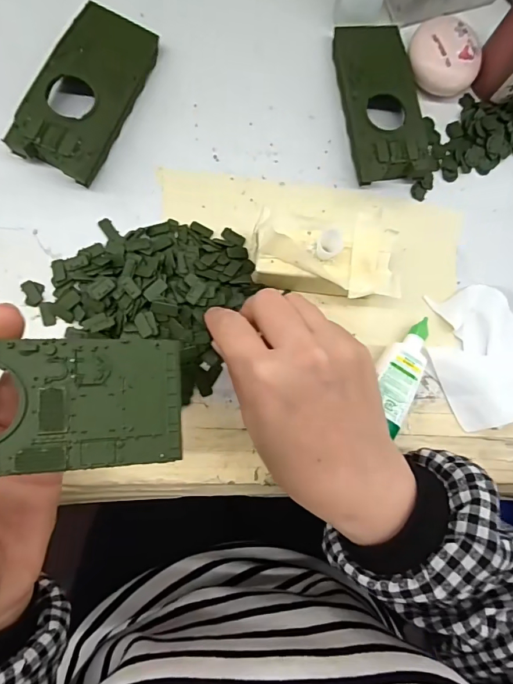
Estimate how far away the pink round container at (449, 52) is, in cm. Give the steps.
Edge pixels: (444, 16), (444, 98)
True span ≈ 5.6 cm
Span in pixels = 98 − 16 = 82 px
Focal length ≈ 410 px
Distance = focal length × true span ÷ span in pixels = 410 × 5.6 ÷ 82 = 28.0 cm
